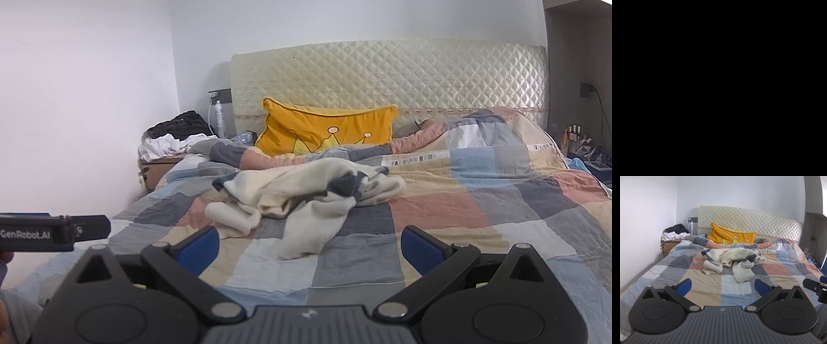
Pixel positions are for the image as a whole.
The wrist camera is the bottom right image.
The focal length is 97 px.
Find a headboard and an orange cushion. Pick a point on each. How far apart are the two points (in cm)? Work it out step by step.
Headboard: at (750, 226), depth ≈ 136.5 cm
Orange cushion: at (732, 236), depth ≈ 128.0 cm
Difference across the image ≈ 34.4 cm
Depth difference = 136.5 − 128.0 = 8.5 cm
Distance = √(difference across the image² + depth difference²) = √(34.4² + 8.5²) = 35.4 cm
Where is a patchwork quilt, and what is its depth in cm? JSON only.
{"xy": [703, 289], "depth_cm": 48.3}
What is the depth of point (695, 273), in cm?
61.5
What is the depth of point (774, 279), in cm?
60.1
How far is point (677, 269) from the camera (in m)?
0.630
